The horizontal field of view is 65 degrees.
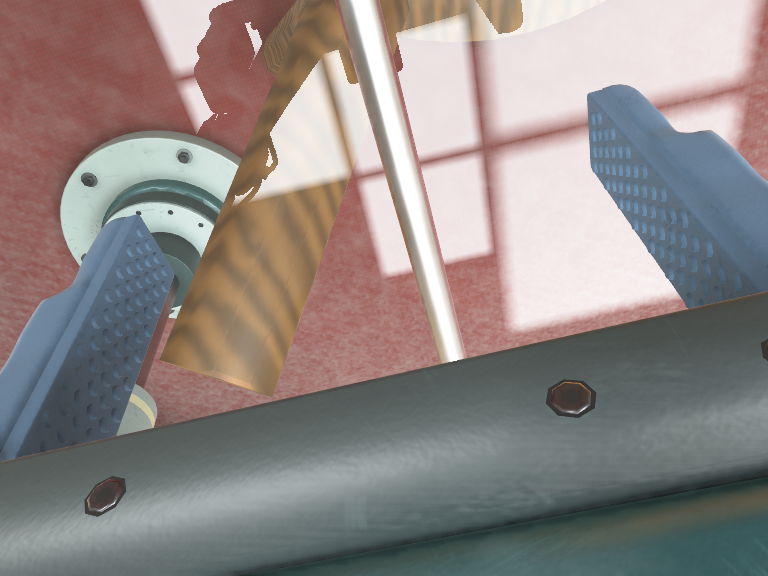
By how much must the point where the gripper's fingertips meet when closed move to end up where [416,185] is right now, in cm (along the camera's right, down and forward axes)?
(1.6, -1.0, 5.2)

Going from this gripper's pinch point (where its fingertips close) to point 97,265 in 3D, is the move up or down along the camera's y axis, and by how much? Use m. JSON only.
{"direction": "down", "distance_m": 0.019}

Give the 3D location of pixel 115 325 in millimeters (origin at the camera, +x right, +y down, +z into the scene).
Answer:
(-57, 8, 129)

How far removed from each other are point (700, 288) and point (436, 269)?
13.1 cm

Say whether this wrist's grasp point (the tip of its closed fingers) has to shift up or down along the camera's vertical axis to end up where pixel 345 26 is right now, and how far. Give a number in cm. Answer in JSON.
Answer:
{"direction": "up", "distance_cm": 5.0}

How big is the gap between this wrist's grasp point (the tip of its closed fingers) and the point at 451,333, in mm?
109

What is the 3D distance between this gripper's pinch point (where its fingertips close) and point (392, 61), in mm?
52

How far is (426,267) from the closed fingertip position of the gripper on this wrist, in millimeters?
77

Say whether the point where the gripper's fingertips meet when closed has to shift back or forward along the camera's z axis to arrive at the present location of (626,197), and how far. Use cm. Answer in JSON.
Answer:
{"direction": "back", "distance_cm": 2.4}

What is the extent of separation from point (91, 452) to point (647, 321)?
0.065 meters

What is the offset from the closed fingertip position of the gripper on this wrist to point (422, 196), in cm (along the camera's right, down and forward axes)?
(1.8, -0.7, 5.5)

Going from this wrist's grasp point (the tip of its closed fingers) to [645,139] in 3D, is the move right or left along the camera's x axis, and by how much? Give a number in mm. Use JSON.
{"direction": "right", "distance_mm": 55}

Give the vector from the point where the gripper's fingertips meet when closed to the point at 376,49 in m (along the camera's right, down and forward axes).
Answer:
(0.003, -0.044, 0.023)

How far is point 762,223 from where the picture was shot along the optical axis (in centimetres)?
8.9

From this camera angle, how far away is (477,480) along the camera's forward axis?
55 mm

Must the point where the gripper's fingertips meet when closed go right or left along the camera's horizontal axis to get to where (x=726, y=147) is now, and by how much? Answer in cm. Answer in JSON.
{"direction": "right", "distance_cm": 6.6}

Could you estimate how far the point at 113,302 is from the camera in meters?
0.131

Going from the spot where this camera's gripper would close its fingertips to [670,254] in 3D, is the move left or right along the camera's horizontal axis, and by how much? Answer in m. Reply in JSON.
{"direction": "right", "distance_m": 0.056}

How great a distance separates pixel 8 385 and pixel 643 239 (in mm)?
124

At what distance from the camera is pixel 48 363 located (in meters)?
0.111
